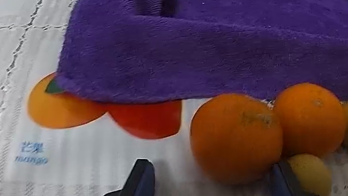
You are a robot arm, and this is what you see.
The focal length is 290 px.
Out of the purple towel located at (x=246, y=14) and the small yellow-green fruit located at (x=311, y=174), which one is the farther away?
purple towel
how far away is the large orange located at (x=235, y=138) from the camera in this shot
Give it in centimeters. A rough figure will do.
11
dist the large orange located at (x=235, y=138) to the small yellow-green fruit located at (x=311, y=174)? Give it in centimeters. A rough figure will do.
4
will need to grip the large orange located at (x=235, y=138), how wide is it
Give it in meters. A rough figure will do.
0.04
